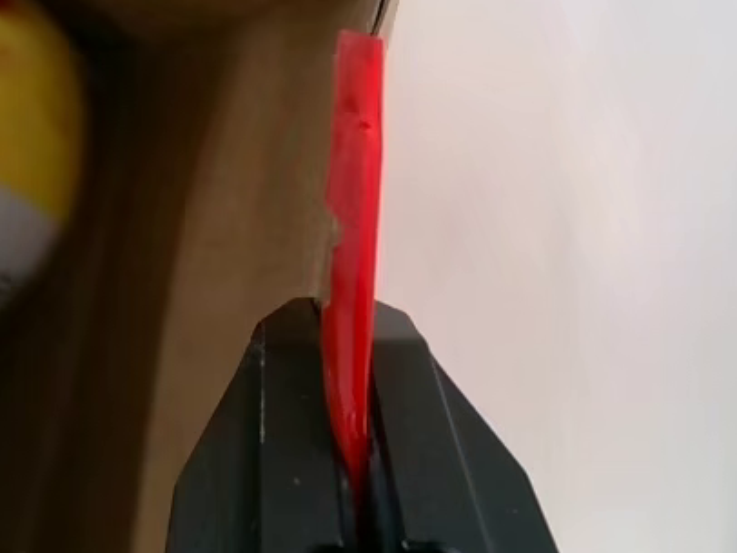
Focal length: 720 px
1. In this picture, how far from the camera is the red tape located at (356,185)?
A: 47 mm B: 32 mm C: 69 mm
C
2. Is distance camera to the point at (353,145) smaller than 170 mm?
A: Yes B: No
A
3. Tell me the distance from the camera to the point at (273,347).
A: 110 mm B: 47 mm C: 72 mm
C
